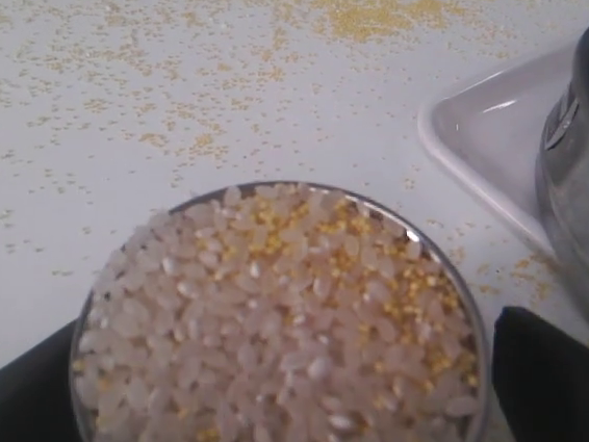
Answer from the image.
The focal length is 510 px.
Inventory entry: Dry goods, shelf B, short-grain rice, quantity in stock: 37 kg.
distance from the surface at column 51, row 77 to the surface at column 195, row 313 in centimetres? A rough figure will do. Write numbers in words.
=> twenty-one centimetres
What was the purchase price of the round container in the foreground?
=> The purchase price of the container cannot be determined from the photo.
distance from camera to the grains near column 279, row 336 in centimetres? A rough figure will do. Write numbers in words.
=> eight centimetres
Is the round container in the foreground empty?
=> No, the round container is filled with grains.
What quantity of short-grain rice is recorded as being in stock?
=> The recorded quantity of short-grain rice in stock is 37 kg.
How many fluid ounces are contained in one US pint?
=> 16 US fluid ounces
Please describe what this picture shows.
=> The picture shows a round container filled with pale, rice-like grains and smaller yellow grains, standing on a white surface strewn with more yellow grains, with part of a white tray and a metallic object at the right and dark shapes at both lower edges.
